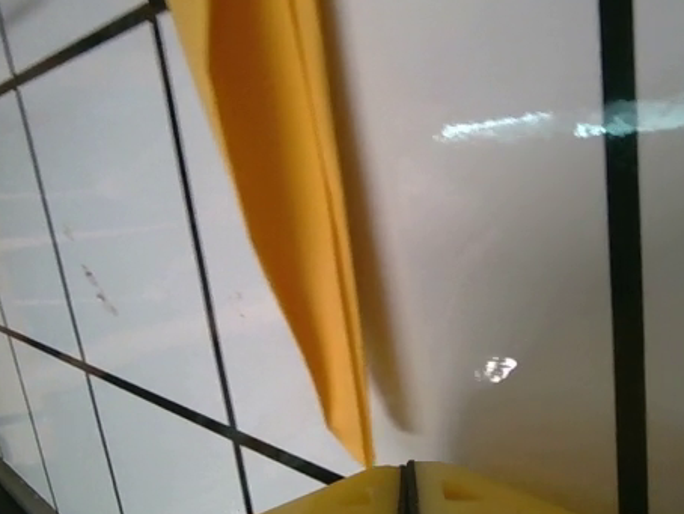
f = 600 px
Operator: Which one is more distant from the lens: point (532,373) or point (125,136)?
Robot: point (125,136)
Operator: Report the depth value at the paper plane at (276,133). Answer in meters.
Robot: 0.101
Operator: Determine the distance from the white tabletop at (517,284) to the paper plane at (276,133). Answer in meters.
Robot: 0.048
